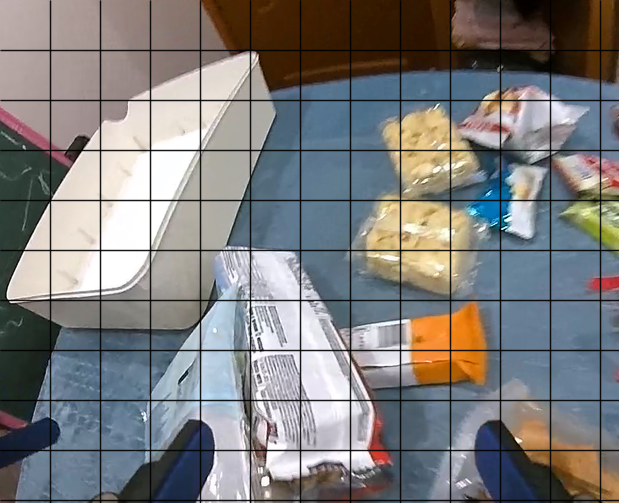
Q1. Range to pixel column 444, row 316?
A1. The depth is 21.2 cm.

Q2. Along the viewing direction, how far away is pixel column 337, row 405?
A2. 15.8 cm.

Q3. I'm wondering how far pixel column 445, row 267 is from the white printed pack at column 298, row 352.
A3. 10.7 cm

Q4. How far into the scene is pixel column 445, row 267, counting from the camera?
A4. The depth is 22.6 cm.

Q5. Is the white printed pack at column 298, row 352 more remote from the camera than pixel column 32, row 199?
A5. No

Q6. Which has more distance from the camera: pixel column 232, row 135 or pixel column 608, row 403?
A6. Pixel column 232, row 135, by depth.

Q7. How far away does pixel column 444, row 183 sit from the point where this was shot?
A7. The camera is 27.7 cm from pixel column 444, row 183.

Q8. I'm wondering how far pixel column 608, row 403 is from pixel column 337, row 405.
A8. Straight line: 16.5 cm.

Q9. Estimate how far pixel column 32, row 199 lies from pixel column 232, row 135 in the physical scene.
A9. My estimate is 51.4 cm.

